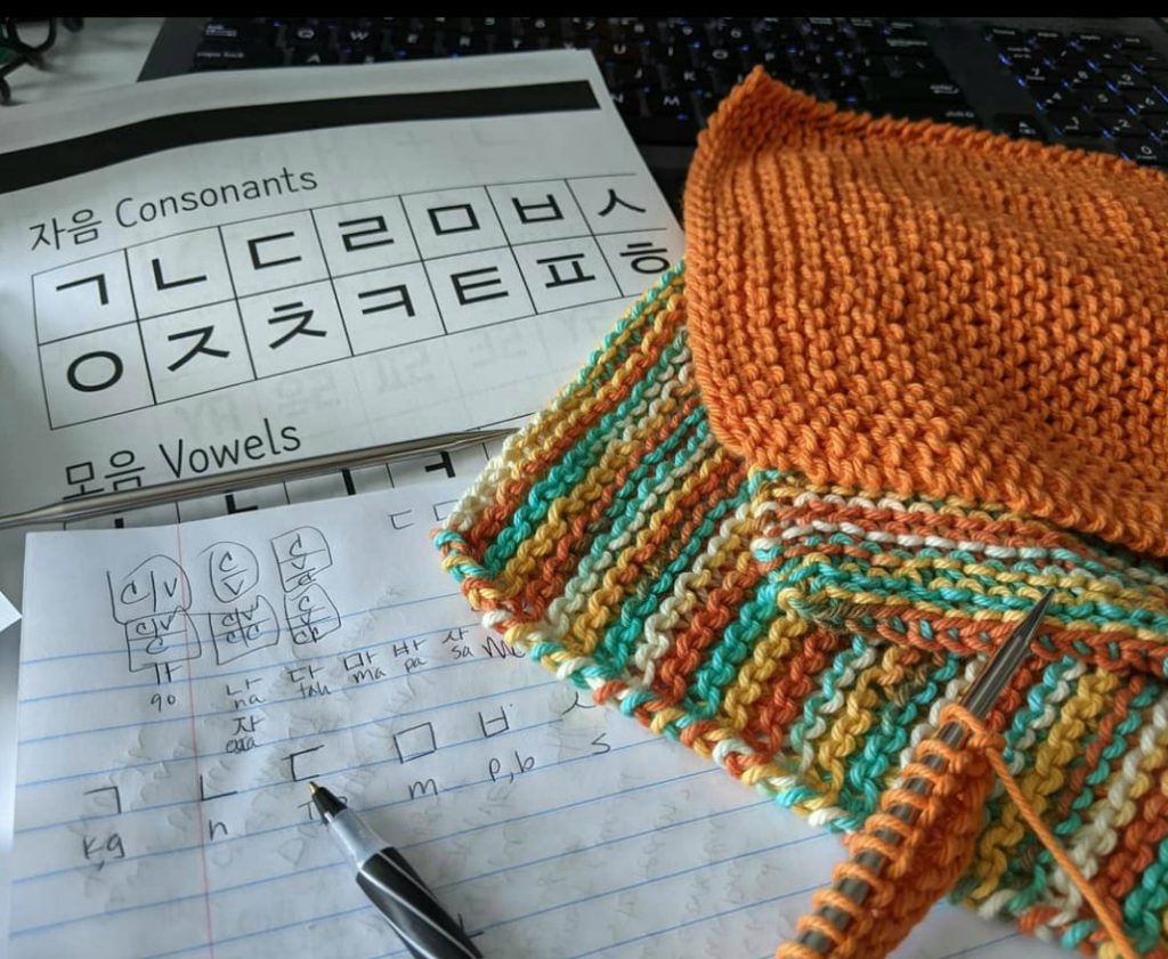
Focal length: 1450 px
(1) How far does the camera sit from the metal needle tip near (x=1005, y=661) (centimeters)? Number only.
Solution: 26.8
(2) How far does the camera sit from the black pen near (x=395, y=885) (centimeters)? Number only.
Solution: 25.2
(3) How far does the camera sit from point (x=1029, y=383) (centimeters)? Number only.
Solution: 31.7
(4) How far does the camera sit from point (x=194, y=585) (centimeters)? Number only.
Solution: 29.7
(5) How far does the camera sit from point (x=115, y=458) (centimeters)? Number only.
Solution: 32.5
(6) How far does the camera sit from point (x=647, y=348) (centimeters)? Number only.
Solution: 33.3
